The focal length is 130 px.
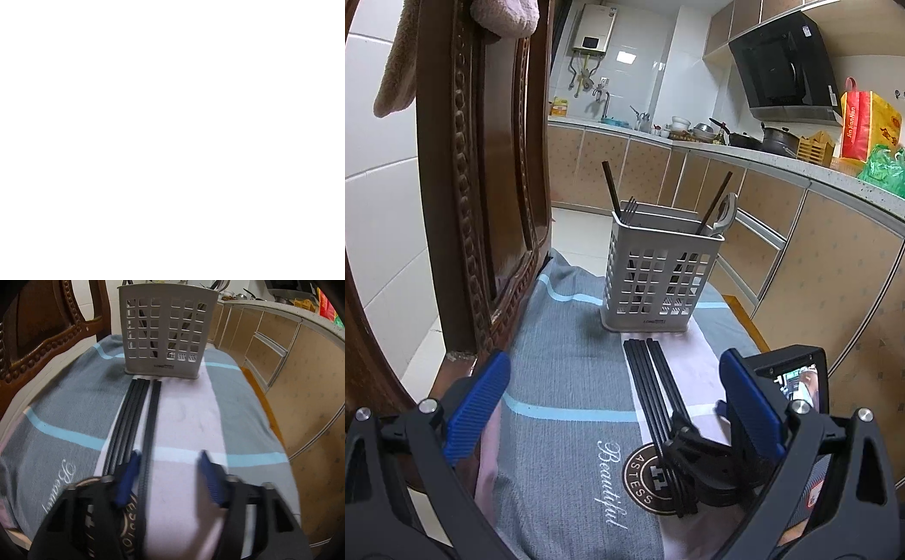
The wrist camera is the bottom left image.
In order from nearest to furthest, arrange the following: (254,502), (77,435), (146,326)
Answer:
1. (254,502)
2. (77,435)
3. (146,326)

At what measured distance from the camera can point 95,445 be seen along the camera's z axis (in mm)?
126

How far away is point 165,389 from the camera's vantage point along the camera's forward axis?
194 millimetres

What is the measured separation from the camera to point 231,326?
1085 mm

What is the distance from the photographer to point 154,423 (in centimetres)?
15.1

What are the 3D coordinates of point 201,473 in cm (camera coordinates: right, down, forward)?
(2.9, 5.1, 11.7)

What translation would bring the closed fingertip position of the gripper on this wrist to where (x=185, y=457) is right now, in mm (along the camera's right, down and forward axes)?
(13, 1, -3)

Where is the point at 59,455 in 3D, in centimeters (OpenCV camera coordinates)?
(-12.6, 4.0, 10.7)

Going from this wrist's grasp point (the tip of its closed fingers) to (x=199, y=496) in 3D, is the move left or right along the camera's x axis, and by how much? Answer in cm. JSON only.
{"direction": "right", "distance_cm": 2.4}

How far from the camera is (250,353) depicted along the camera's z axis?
0.76m

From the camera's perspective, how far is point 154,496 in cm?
10.0

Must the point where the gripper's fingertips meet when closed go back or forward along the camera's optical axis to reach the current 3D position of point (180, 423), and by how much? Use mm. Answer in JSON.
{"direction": "forward", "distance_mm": 25}

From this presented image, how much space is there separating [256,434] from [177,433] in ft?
0.34

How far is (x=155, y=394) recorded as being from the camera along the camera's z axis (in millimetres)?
183

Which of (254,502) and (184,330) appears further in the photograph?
(184,330)

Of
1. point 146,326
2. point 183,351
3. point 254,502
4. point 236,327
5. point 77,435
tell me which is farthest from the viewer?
point 236,327

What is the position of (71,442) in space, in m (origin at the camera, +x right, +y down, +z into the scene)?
(-0.114, 0.027, 0.121)

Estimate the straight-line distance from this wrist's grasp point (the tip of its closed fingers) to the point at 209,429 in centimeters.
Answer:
5.5

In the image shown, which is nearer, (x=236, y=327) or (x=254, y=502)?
(x=254, y=502)

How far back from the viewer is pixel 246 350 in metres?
0.83

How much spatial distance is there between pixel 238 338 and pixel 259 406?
116.4cm

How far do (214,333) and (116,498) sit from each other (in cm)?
225.7

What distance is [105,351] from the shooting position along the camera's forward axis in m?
0.26

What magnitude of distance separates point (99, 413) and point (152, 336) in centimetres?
13.3

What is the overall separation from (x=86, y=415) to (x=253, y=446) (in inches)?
8.39

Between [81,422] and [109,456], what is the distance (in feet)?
0.22

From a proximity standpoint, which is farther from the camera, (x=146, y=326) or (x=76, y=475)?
(x=146, y=326)
